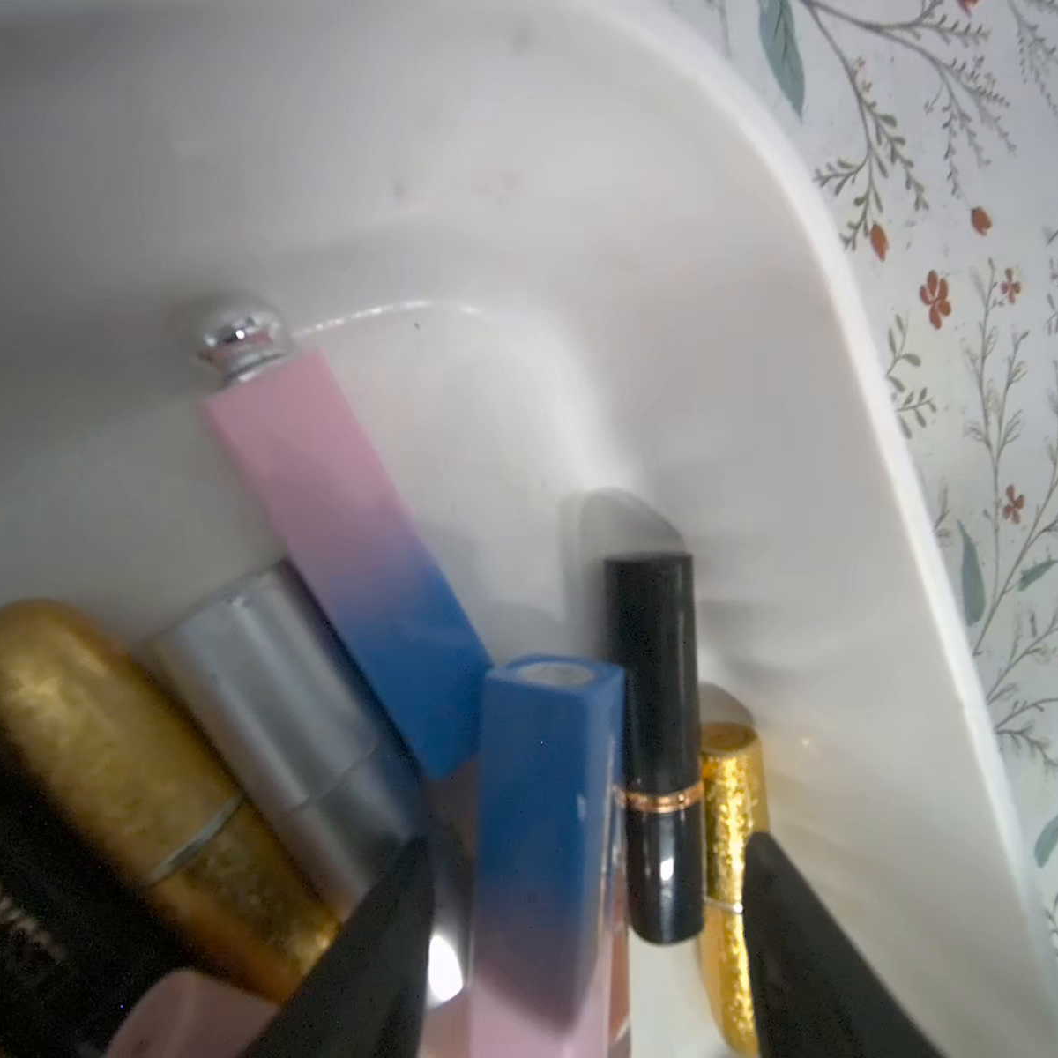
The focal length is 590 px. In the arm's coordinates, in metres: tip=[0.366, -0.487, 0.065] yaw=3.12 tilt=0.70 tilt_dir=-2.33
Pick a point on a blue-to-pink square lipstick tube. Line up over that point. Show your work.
Blue-to-pink square lipstick tube: at (542, 787)
Where the gripper would land: (583, 864)
Error right in the image ~ -0.009 m
Error up in the image ~ 0.014 m
Image right, in the arm's axes = (cos(yaw), sin(yaw)) = (cos(3.12), sin(3.12)) = (-1.000, 0.022)
Image up, in the arm's axes = (-sin(yaw), cos(yaw)) = (-0.022, -1.000)
Move = error right * image right + error up * image up = -0.009 * (-1.000, 0.022) + 0.014 * (-0.022, -1.000) = (0.009, -0.014) m
Goal = tip + move = (0.366, -0.487) + (0.009, -0.014) = (0.375, -0.501) m
Distance to move = sqrt(0.009**2 + (-0.014)**2) = 0.017 m
Lined up already (within 0.02 m)? 0.017 < 0.02, so yes
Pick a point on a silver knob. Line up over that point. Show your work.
Silver knob: at (239, 332)
Where the gripper would land: (583, 864)
Error right in the image ~ -0.049 m
Error up in the image ~ 0.076 m
Image right, in the arm's axes = (cos(yaw), sin(yaw)) = (cos(3.12), sin(3.12)) = (-1.000, 0.022)
Image up, in the arm's axes = (-sin(yaw), cos(yaw)) = (-0.022, -1.000)
Move = error right * image right + error up * image up = -0.049 * (-1.000, 0.022) + 0.076 * (-0.022, -1.000) = (0.047, -0.077) m
Goal = tip + move = (0.366, -0.487) + (0.047, -0.077) = (0.413, -0.564) m
Distance to move = sqrt(0.047**2 + (-0.077)**2) = 0.090 m
Lined up already (within 0.02 m)? 0.090 >= 0.02, so no
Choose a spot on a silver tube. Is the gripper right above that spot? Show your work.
Silver tube: at (286, 715)
Where the gripper would land: (583, 864)
Error right in the image ~ -0.043 m
Error up in the image ~ 0.024 m
Image right, in the arm's axes = (cos(yaw), sin(yaw)) = (cos(3.12), sin(3.12)) = (-1.000, 0.022)
Image up, in the arm's axes = (-sin(yaw), cos(yaw)) = (-0.022, -1.000)
Move = error right * image right + error up * image up = -0.043 * (-1.000, 0.022) + 0.024 * (-0.022, -1.000) = (0.042, -0.025) m
Goal = tip + move = (0.366, -0.487) + (0.042, -0.025) = (0.408, -0.512) m
Distance to move = sqrt(0.042**2 + (-0.025)**2) = 0.049 m
Lined up (within 0.02 m)? 0.049 >= 0.02, so no
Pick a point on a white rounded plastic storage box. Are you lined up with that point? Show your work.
White rounded plastic storage box: at (873, 384)
Where the gripper would land: (583, 864)
Error right in the image ~ 0.029 m
Error up in the image ~ 0.069 m
Image right, in the arm's axes = (cos(yaw), sin(yaw)) = (cos(3.12), sin(3.12)) = (-1.000, 0.022)
Image up, in the arm's axes = (-sin(yaw), cos(yaw)) = (-0.022, -1.000)
Move = error right * image right + error up * image up = 0.029 * (-1.000, 0.022) + 0.069 * (-0.022, -1.000) = (-0.031, -0.068) m
Goal = tip + move = (0.366, -0.487) + (-0.031, -0.068) = (0.335, -0.555) m
Distance to move = sqrt((-0.031)**2 + (-0.068)**2) = 0.075 m
Lined up (within 0.02 m)? 0.075 >= 0.02, so no
